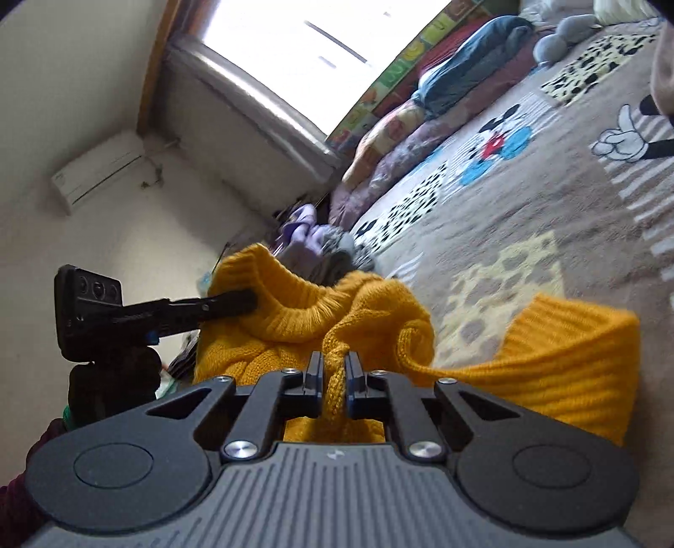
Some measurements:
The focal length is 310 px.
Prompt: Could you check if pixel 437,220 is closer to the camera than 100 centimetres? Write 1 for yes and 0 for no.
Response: 1

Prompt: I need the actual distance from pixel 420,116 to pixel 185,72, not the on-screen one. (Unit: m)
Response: 1.70 metres

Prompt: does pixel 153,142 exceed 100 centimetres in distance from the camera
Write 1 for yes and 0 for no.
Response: 1

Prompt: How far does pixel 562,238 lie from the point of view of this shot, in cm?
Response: 23 centimetres

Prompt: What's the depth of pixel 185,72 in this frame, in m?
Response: 1.65 metres

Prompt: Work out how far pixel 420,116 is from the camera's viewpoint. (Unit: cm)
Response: 110 centimetres

